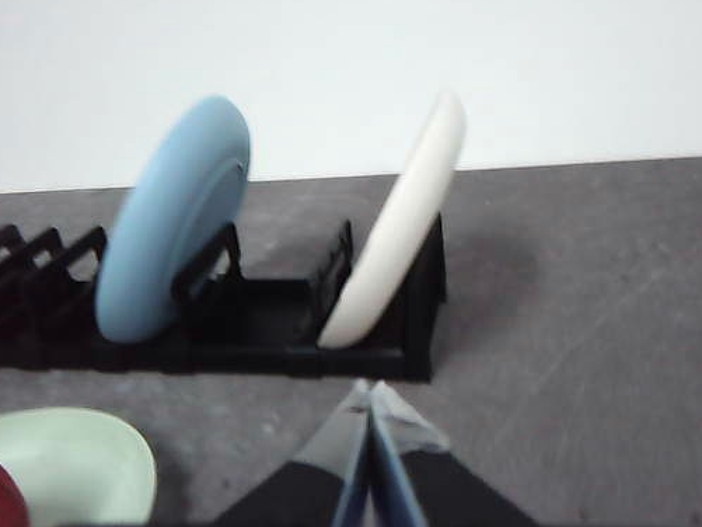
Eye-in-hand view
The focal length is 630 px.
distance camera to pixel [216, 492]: 14.3 in
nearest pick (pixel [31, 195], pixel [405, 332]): Pixel [405, 332]
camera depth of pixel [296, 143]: 31.9 in
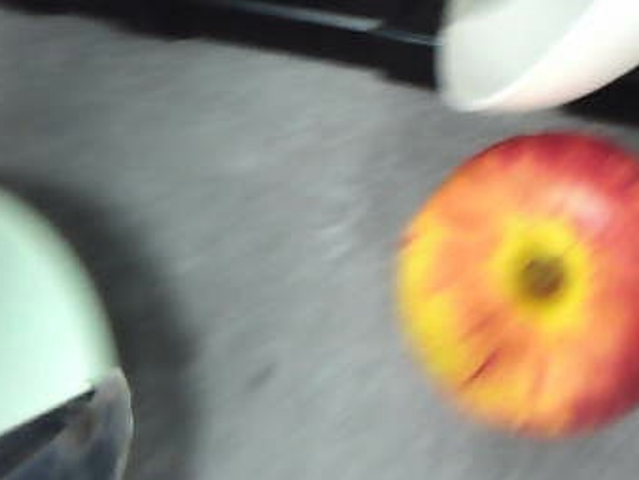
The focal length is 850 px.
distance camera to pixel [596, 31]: 5.7 in
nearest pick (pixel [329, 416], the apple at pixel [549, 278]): The apple at pixel [549, 278]
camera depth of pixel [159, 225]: 11.2 in
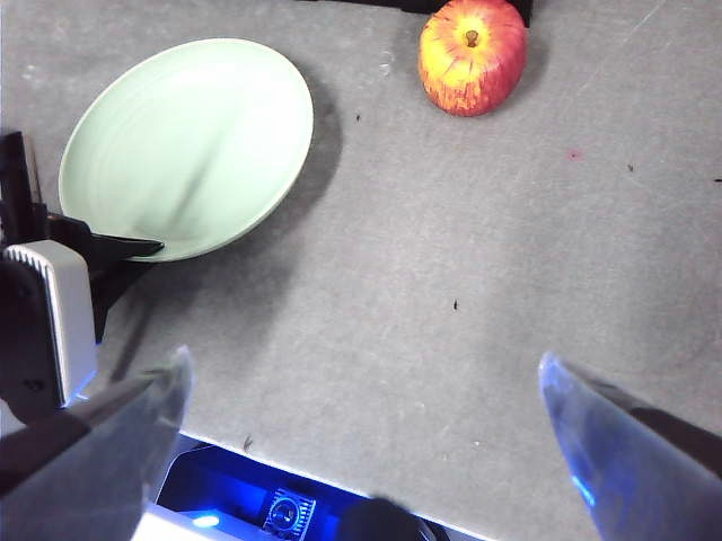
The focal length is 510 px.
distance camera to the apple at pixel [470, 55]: 12.5 in
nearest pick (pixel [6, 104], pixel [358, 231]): Pixel [358, 231]
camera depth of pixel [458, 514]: 11.7 in
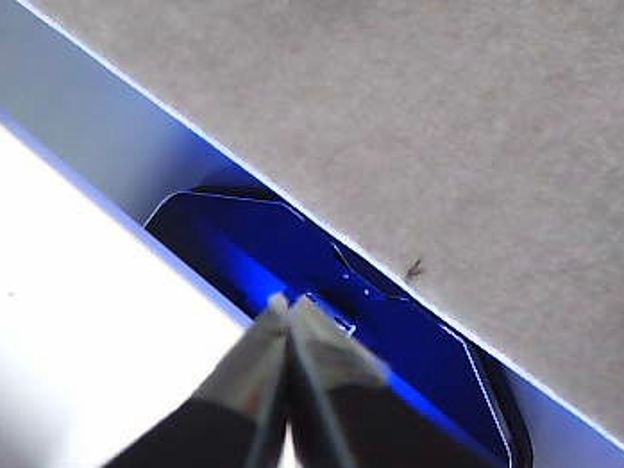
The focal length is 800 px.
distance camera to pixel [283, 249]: 37.7 in
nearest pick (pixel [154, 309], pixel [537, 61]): Pixel [537, 61]
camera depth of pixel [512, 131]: 11.9 in
